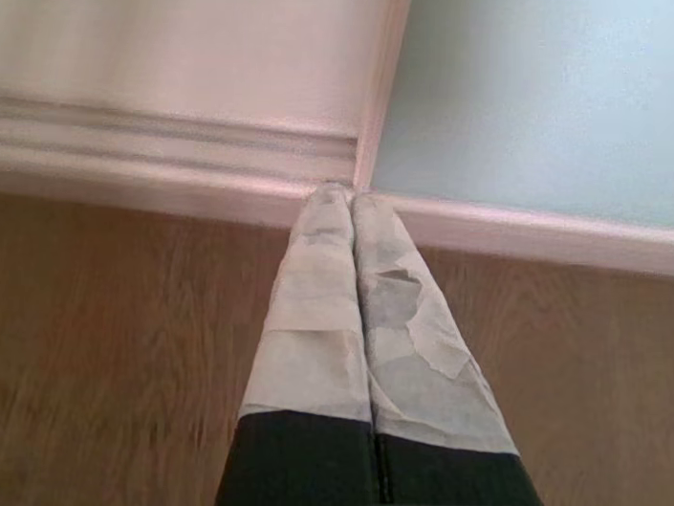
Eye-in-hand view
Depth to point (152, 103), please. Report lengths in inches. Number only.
29.4
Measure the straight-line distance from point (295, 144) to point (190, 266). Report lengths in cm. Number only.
19.5
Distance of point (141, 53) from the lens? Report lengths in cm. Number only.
77.3
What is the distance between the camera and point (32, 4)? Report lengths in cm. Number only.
79.1
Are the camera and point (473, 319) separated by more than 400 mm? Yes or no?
Yes
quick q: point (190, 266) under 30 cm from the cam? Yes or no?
No
